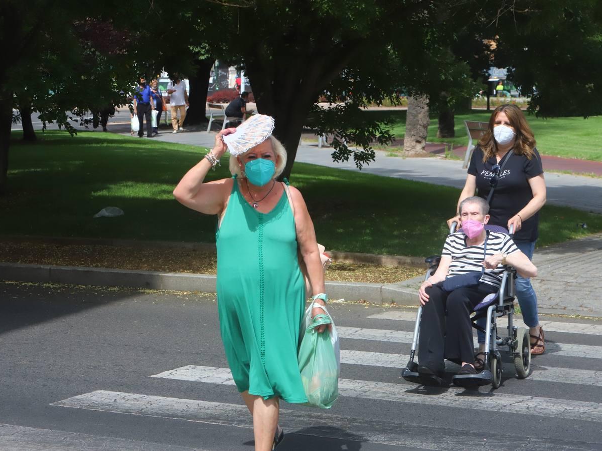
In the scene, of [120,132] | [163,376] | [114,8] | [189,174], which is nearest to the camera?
[189,174]

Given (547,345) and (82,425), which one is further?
(547,345)

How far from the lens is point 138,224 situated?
1283 cm

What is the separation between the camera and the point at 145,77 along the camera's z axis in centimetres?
1248

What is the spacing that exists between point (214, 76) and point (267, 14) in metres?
62.8

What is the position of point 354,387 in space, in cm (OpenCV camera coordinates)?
(37, 112, 626)

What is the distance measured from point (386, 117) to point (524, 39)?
242 centimetres

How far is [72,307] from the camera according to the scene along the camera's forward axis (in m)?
8.98

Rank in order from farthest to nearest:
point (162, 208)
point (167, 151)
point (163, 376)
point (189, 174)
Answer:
1. point (167, 151)
2. point (162, 208)
3. point (163, 376)
4. point (189, 174)

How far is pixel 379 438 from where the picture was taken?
16.9 feet

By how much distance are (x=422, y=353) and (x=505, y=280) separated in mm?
764

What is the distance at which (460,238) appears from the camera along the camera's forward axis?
253 inches

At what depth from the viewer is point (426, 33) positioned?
536 inches

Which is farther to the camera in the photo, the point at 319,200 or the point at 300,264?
the point at 319,200

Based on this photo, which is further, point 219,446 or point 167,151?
point 167,151

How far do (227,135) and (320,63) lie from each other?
8.88 m

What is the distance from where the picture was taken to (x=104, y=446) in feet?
16.3

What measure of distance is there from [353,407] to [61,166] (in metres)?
15.1

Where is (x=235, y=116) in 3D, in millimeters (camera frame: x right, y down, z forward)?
(-1830, -3050, 25381)

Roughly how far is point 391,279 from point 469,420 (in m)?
4.38

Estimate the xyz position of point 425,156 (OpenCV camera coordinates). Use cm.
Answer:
(350, -195, 2556)

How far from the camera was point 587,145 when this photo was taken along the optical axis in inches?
1083

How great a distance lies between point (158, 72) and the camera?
1298 cm
